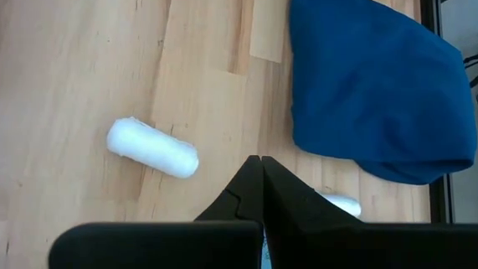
Planning a pinch grasp: is the white roll narrower than the 0.06 m finger gap? (Y/N) -> Y
how long is the thing, the white roll
(in meters) Number only. -> 0.079
Which is closer to the camera if you compare the white roll and the blue cloth? -> white roll
Give me the direct distance from the white roll seen at (153, 148) to the blue cloth seen at (383, 93). (in meters) Number only. -> 0.240
